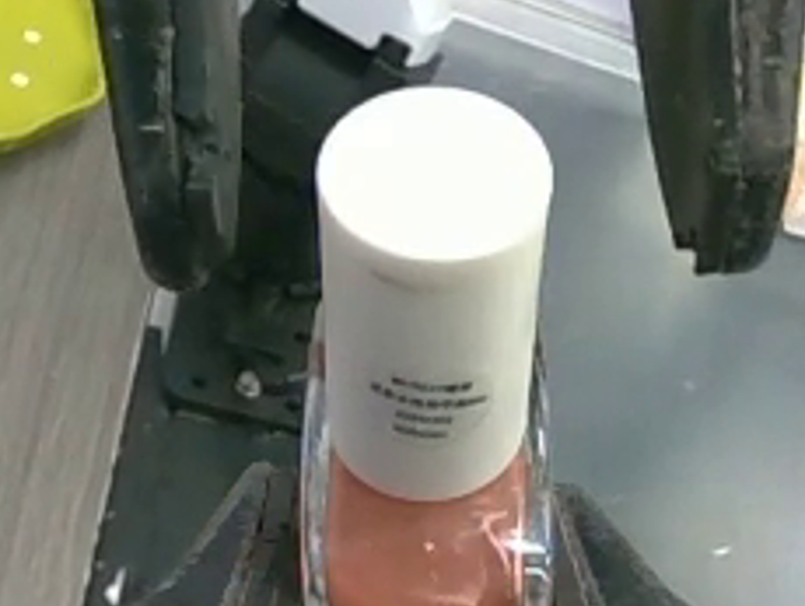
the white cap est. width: 14 mm
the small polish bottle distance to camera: 107 mm
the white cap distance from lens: 86 mm
